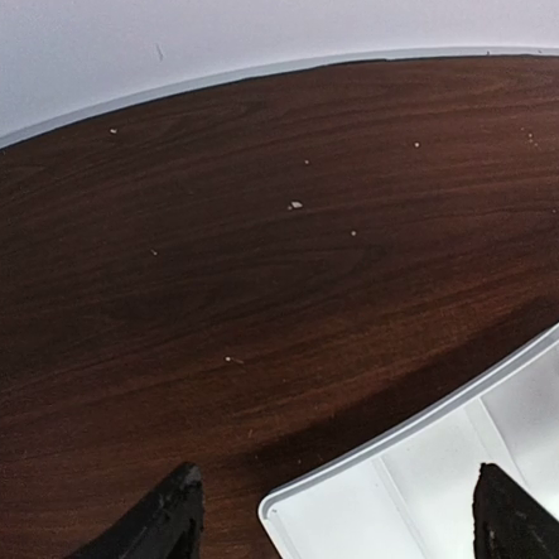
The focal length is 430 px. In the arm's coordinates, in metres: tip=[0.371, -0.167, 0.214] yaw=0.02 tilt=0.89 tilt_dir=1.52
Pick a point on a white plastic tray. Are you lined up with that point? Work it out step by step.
White plastic tray: pixel (393, 499)
Going straight down, the gripper lands at: (316, 475)
Gap right in the picture ≈ 0.056 m
Gap up in the picture ≈ -0.018 m
Picture right, in the arm's axes = (cos(yaw), sin(yaw)) = (cos(0.02), sin(0.02)) = (1.000, 0.020)
Picture up, in the arm's axes = (-sin(yaw), cos(yaw)) = (-0.020, 1.000)
Move = gap right · picture right + gap up · picture up = 0.056 · (1.000, 0.020) + (-0.018) · (-0.020, 1.000) = (0.056, -0.017) m
Target = tip + move = (0.371, -0.167) + (0.056, -0.017) = (0.427, -0.184) m
Length of the move = √(0.056² + (-0.017)²) = 0.059 m
Lined up (within 0.02 m)? 0.059 ≥ 0.02, so no
